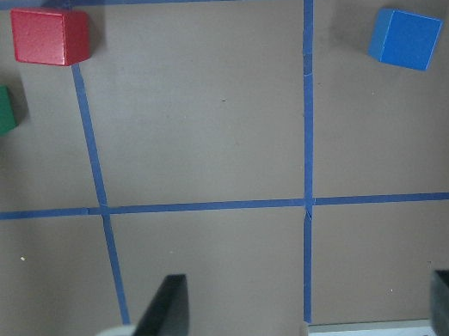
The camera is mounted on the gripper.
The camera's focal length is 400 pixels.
[request] Should a stitched panorama frame go on the left or right edge to reveal more space on the side of the gripper opposite the blue block at 404,39?
[reply] left
[request] If the wrist rolled 180 degrees so the camera is upside down, would the blue block at 404,39 show up to the right or left of the green block at 6,113?
[reply] left
[request] If the left half of the photo were blacked out, could you still see the red block at 50,36?
[reply] no
[request] If the robot collected items in top-down order as shown in the photo, which of the green block at 6,113 or the blue block at 404,39 would be collected later?
[reply] the green block
